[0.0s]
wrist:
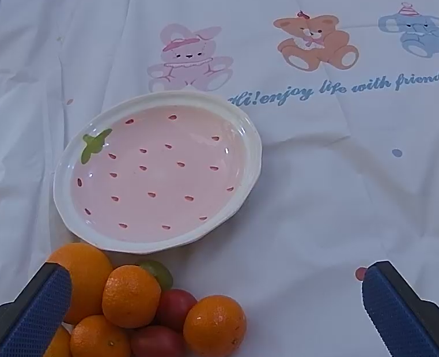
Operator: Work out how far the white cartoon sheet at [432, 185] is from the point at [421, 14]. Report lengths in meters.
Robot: Roughly 0.327m
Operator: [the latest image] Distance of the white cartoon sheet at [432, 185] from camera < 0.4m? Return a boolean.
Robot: True
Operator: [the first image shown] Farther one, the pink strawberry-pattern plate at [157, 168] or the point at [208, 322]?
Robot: The pink strawberry-pattern plate at [157, 168]
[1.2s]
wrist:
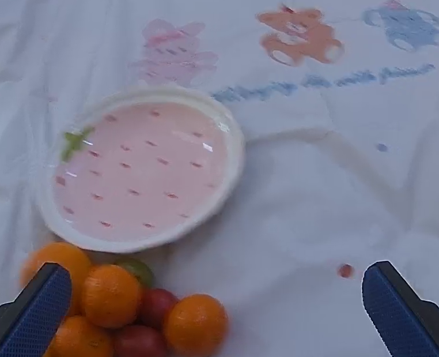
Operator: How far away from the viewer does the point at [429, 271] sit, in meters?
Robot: Roughly 0.226m
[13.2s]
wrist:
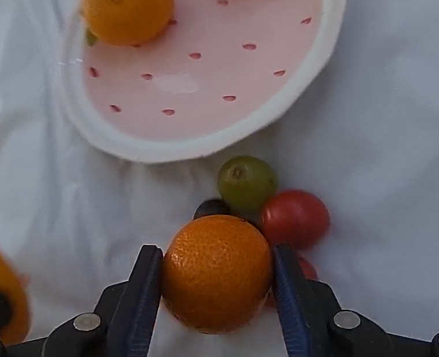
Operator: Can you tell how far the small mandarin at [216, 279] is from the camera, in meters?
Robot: Roughly 0.110m
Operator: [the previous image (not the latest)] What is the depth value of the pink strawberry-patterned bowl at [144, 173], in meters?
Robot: Roughly 0.340m
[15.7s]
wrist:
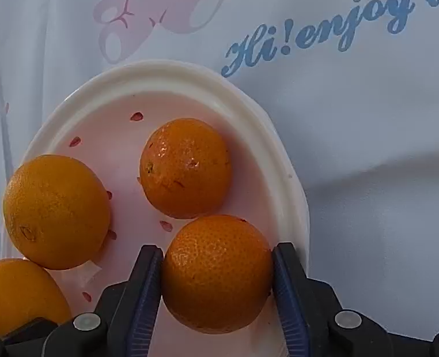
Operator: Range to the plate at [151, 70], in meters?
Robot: Roughly 0.177m
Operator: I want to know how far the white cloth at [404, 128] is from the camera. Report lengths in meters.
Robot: Roughly 0.124m
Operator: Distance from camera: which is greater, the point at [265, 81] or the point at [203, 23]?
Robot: The point at [203, 23]
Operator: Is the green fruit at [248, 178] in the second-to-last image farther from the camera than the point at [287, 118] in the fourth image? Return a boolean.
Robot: True
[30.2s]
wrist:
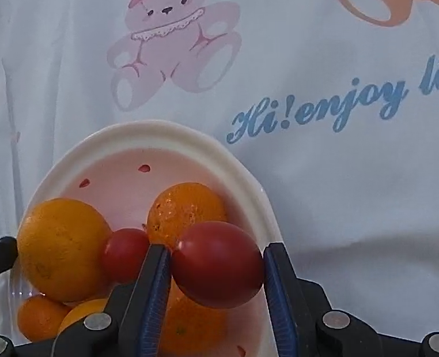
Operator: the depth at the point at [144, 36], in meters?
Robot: Roughly 0.249m
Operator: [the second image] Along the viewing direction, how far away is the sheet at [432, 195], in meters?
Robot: Roughly 0.267m
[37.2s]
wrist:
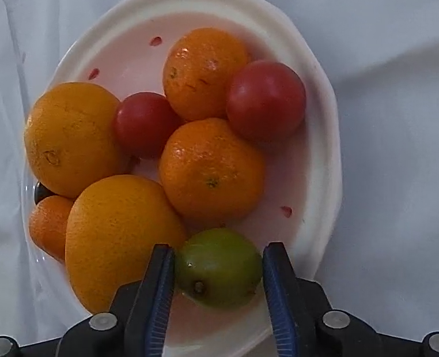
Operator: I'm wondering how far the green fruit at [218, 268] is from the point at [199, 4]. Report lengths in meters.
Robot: Roughly 0.126m
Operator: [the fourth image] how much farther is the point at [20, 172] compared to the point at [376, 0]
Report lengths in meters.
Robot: Roughly 0.033m
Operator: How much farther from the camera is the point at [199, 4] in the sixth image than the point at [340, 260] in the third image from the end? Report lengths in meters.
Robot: 0.033m
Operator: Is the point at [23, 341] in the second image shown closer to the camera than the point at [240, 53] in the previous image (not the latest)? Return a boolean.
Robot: True
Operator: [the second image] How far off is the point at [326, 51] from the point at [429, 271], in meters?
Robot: Roughly 0.288m
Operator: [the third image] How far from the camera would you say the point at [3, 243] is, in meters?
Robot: Roughly 0.233m
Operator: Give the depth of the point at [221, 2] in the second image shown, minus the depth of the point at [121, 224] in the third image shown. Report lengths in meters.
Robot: 0.288m
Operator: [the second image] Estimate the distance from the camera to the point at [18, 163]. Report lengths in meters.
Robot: Roughly 0.345m
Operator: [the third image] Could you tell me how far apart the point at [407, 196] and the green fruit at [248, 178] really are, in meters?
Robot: Roughly 0.080m
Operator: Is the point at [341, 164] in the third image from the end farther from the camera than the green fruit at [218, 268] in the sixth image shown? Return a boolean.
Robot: True
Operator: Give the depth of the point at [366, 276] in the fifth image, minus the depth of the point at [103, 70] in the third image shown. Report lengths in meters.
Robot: -0.095m
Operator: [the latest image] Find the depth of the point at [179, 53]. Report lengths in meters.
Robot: Roughly 0.145m
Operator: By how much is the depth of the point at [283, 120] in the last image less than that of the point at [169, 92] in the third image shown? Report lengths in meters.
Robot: 0.099m
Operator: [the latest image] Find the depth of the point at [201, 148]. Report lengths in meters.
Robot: Roughly 0.132m
